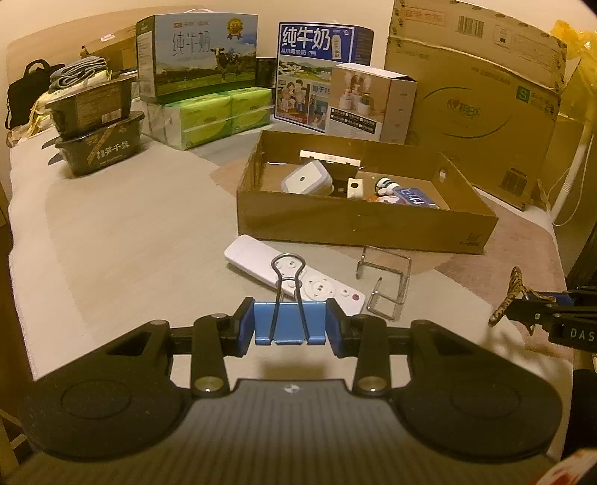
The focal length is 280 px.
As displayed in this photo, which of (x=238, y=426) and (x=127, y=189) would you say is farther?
(x=127, y=189)

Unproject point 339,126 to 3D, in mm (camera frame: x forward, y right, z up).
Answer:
(527, 97, 224)

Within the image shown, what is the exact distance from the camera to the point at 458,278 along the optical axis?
0.297m

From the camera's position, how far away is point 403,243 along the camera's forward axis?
32.1cm

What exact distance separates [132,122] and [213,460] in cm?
59.1

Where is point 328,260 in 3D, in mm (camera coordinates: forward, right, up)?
(306, 41, -26)

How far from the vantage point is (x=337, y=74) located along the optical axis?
47.0 cm

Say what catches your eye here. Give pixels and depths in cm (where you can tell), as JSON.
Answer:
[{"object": "blue binder clip", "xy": [290, 322], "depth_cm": 13.5}, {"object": "white remote", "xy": [319, 288], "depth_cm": 25.9}, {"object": "wire holder", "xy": [384, 283]}, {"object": "counter", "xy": [123, 238], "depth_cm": 30.6}]

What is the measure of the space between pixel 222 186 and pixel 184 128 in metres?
0.187

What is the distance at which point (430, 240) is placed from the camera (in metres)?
0.316

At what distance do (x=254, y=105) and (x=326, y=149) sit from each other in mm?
260

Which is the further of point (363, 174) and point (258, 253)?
point (363, 174)

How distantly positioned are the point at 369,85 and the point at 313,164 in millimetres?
219

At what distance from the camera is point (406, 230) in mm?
307

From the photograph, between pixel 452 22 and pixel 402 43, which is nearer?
pixel 452 22

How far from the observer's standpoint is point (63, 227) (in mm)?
312

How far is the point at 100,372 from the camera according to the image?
0.054 metres

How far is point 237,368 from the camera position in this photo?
0.663 feet
